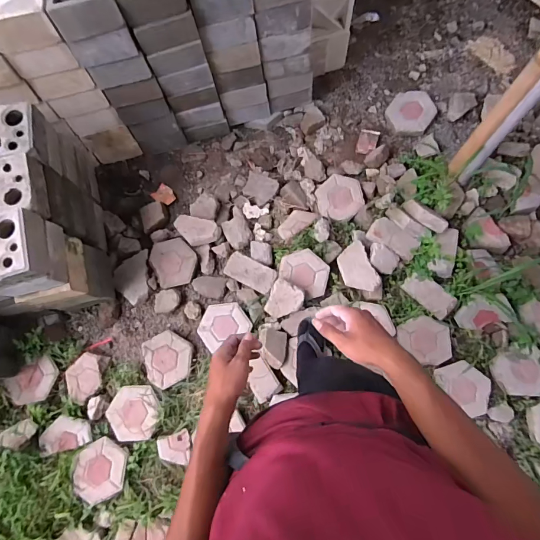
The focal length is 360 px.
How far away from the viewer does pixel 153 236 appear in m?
1.57

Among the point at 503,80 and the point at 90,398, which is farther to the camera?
the point at 503,80

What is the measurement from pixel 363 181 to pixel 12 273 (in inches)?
54.58

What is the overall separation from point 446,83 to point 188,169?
132.6 centimetres

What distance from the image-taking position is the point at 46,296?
4.029 feet

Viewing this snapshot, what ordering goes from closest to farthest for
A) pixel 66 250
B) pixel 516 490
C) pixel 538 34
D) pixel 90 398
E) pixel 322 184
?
1. pixel 516 490
2. pixel 66 250
3. pixel 90 398
4. pixel 322 184
5. pixel 538 34

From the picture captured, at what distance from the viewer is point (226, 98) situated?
1577 mm

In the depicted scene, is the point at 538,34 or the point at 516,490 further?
the point at 538,34

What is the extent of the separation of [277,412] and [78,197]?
4.095 ft

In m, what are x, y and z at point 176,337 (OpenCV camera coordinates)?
(-0.370, 0.269, 1.445)

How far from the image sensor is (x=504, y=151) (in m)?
1.62

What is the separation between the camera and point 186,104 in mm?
1515

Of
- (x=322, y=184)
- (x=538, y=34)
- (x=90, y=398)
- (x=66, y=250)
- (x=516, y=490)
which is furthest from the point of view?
(x=538, y=34)

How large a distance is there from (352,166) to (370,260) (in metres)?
0.45

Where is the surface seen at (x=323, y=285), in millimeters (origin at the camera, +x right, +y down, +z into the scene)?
(222, 65, 1508)

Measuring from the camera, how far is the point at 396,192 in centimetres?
160.4

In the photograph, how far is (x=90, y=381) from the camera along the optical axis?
4.718ft

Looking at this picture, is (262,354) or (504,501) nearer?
(504,501)

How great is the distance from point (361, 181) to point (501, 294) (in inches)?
29.19

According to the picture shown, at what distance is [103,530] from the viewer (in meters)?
1.29

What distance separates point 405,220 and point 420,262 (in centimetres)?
18.8

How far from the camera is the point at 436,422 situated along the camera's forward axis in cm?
45.0

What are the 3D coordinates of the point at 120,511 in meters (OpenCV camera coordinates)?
(-0.539, 0.868, 1.306)
